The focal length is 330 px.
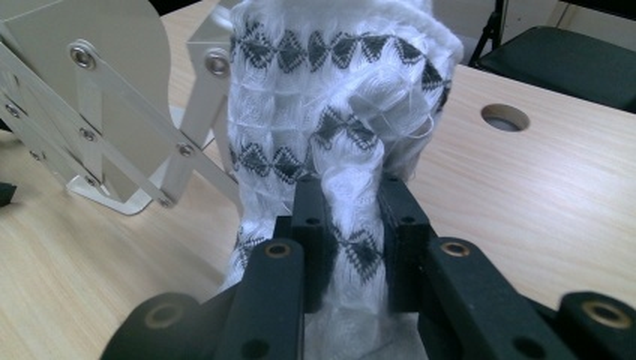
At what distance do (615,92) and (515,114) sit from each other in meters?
0.68

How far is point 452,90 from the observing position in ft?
1.27

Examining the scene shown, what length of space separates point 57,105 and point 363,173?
0.605ft

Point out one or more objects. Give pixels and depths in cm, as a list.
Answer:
- sock [338, 90]: 9.1 cm

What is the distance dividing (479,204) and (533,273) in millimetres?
64

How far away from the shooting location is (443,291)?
6.3 cm

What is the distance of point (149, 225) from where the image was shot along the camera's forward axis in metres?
0.26

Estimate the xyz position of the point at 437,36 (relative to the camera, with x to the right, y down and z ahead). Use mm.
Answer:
(33, -39, 88)

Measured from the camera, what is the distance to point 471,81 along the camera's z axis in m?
0.40

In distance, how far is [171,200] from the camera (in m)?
0.21

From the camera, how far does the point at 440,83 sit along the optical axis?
0.291ft

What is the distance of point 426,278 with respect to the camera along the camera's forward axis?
0.245 feet

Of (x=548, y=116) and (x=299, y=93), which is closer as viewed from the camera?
(x=299, y=93)

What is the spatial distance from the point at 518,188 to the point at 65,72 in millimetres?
338

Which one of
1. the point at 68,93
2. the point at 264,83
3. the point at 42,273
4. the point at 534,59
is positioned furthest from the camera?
the point at 534,59

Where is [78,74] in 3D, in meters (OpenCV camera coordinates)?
(-0.113, -0.050, 0.153)

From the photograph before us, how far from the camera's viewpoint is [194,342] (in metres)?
0.05

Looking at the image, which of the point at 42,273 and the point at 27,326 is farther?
the point at 42,273
